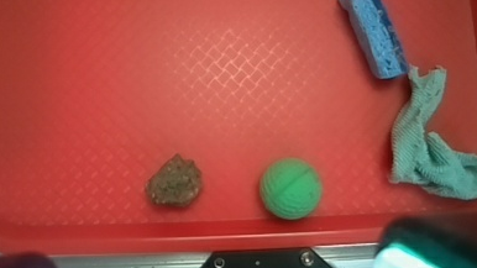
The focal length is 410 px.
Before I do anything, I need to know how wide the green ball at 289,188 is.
~4 centimeters.
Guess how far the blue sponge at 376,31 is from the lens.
~27 centimeters.
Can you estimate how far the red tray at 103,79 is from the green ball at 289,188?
~15 centimeters.
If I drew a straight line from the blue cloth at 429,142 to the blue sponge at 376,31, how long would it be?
~9 centimeters.
